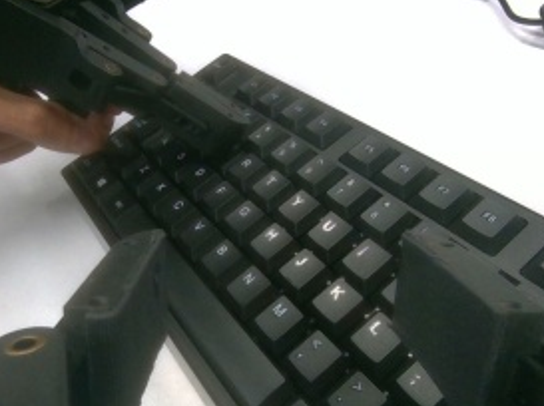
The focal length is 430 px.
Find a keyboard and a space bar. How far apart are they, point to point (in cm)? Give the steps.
Keyboard: pixel (285, 215), depth ≈ 18.0 cm
Space bar: pixel (256, 385), depth ≈ 14.3 cm
Gap in the image plane ≈ 5.9 cm
Depth gap = 18.0 - 14.3 = 3.7 cm
Total distance = √(gap in the image plane² + depth gap²) = √(5.9² + 3.7²) = 7.0 cm
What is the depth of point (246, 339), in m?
0.155
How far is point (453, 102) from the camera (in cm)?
22.4
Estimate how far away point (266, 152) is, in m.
0.210
